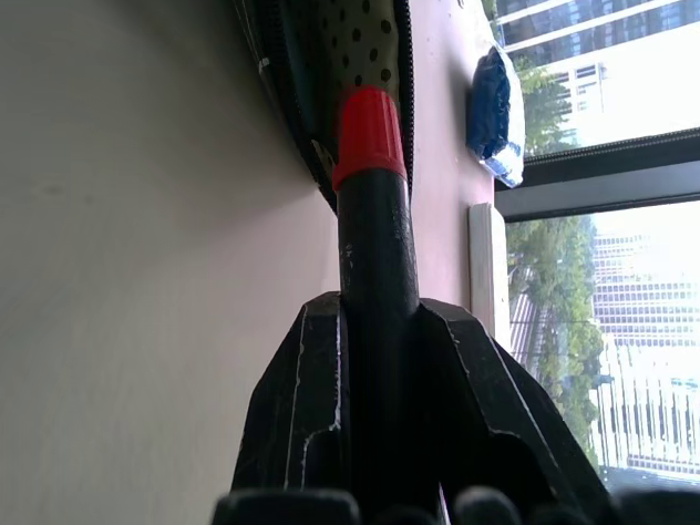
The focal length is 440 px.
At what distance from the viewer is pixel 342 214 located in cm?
9.8

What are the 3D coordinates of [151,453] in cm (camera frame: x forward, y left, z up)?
(12.6, 5.8, -5.6)

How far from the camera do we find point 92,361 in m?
0.12

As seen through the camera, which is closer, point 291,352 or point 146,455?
point 291,352

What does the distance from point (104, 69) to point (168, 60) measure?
2.6 cm

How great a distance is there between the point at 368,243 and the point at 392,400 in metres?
0.03

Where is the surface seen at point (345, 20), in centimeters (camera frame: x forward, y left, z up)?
(15.2, 0.2, 8.5)

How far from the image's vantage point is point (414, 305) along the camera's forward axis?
0.09 metres

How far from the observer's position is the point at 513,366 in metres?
0.07

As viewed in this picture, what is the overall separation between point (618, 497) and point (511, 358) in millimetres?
22

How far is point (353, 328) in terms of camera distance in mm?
83

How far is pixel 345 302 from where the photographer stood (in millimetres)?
88

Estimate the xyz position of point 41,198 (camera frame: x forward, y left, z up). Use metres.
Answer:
(0.108, 0.078, 0.016)

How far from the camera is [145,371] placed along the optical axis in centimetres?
12.9

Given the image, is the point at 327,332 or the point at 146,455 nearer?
the point at 327,332

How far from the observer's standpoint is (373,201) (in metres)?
0.09

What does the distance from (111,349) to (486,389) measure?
10.5 cm

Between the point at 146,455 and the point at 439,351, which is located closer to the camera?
the point at 439,351

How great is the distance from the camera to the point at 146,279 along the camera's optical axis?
0.13 metres
